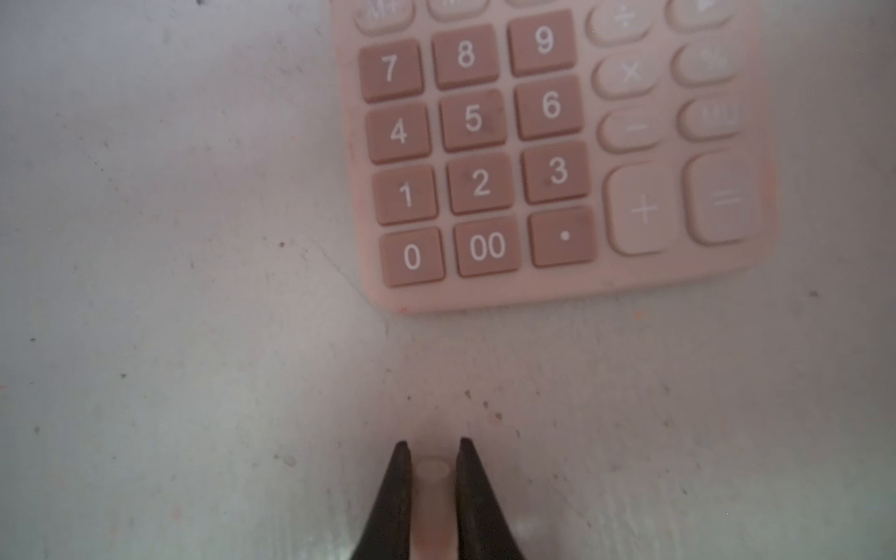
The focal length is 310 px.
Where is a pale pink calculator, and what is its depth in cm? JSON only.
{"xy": [558, 133], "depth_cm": 8.7}
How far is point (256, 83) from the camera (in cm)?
11.8
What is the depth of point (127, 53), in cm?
12.4
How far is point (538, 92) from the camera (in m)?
0.09
